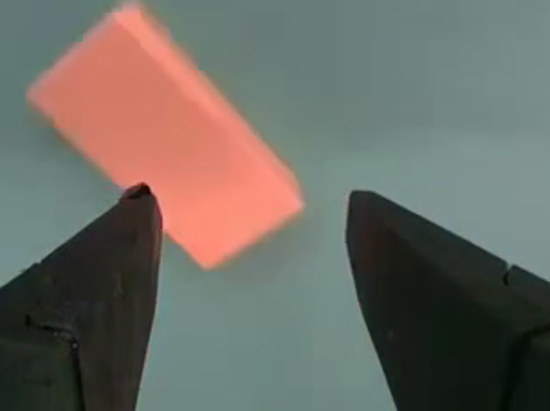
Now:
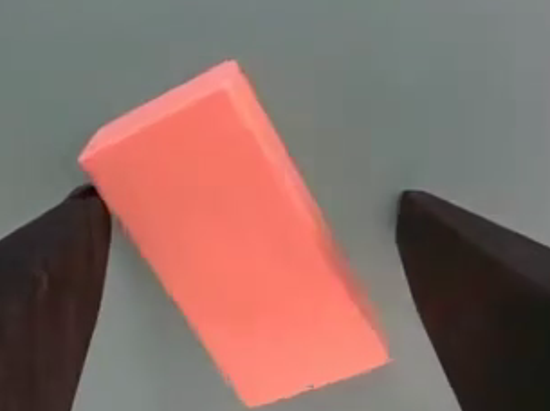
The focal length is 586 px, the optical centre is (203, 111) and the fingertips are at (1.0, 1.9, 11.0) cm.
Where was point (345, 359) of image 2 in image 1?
[264, 210]
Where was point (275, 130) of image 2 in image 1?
[180, 47]
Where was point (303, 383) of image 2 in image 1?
[236, 236]
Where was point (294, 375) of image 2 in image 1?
[228, 231]
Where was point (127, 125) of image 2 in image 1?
[59, 66]
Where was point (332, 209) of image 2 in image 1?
[241, 101]
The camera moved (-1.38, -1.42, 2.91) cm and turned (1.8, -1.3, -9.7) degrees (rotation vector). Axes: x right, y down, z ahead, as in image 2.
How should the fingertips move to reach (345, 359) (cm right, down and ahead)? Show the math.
Match in image 1: (264, 210)
Lens distortion: small
Corrected for the turn = (264, 210) rotated by (-1.8, 1.3, 9.7) degrees = (259, 239)
Parallax in y = 239 - 359 = -120 px
Pixels from centre = 239 - 111 = 128 px
Depth = (focal length * move down - pixels from centre * move ahead) / parallax = (586 * (-1.42) - 128 * 2.91) / (-120) = (-832.12 - 372.48) / (-120) = -1204.6 / (-120) = 10.0 cm
Right of the camera = (x - centre x) * depth / focal length = (345 - 203) * 10.0 / 586 = 2.4 cm
Down from the camera = (y - centre y) * depth / focal length = (359 - 111) * 10.0 / 586 = 4.2 cm
From the fingertips = (right, down, depth) - fingertips = (2.4, 4.2, 10.0) - (1.0, 1.9, 11.0) = (1.4, 2.3, -1.0) cm
Between the fingers? no
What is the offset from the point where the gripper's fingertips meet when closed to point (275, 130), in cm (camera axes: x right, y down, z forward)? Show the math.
Match in image 1: (180, 47)
Lens distortion: small
Corrected for the turn = (180, 47) rotated by (-1.8, 1.3, 9.7) degrees = (203, 64)
Parallax in x = 203 - 275 = -72 px
Pixels from centre = 203 - 203 = 0 px
Depth = (focal length * move right - pixels from centre * move ahead) / parallax = (586 * (-1.38) - 0 * 2.91) / (-72) = (-808.68 - 0) / (-72) = -808.68 / (-72) = 11.2 cm
Right of the camera = (x - centre x) * depth / focal length = (275 - 203) * 11.2 / 586 = 1.4 cm
Down from the camera = (y - centre y) * depth / focal length = (130 - 111) * 11.2 / 586 = 0.4 cm
From the fingertips = (right, down, depth) - fingertips = (1.4, 0.4, 11.2) - (1.0, 1.9, 11.0) = (0.4, -1.5, 0.2) cm
Between the fingers? maybe
